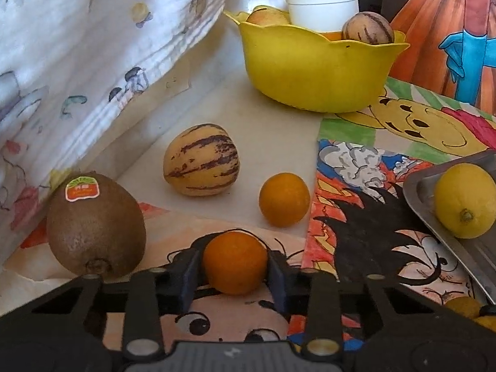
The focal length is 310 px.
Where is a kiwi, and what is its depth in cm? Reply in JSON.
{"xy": [95, 224], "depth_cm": 13.6}
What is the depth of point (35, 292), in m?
0.136
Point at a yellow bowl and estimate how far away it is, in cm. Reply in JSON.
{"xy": [295, 67], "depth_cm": 27.8}
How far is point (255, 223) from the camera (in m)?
0.195
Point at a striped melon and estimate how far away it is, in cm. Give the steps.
Location: (201, 160)
Endpoints: (163, 167), (237, 154)
Apparent size = √((237 − 163)² + (167 − 154)²) = 75 px
Actual size ≈ 5.0 cm
Depth = focal length × actual size / apparent size = 310 × 5.0 / 75 = 20.7 cm
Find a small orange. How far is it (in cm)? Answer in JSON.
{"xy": [235, 257], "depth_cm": 14.2}
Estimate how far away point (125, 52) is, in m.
0.172
